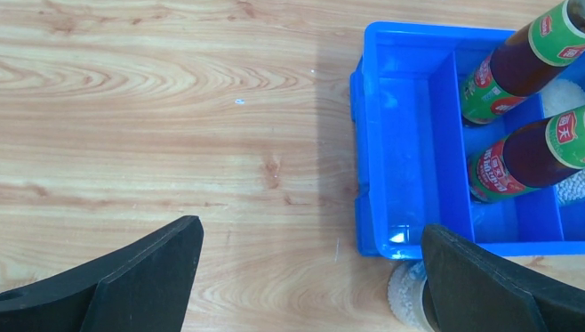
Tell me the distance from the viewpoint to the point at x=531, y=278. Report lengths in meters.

0.086 m

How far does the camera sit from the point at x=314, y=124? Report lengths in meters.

0.392 m

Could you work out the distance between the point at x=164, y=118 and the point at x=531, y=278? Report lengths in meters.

0.354 m

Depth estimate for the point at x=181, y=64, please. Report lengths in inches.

15.6 in

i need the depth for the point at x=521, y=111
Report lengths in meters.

0.372 m

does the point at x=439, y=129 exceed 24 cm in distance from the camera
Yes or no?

Yes

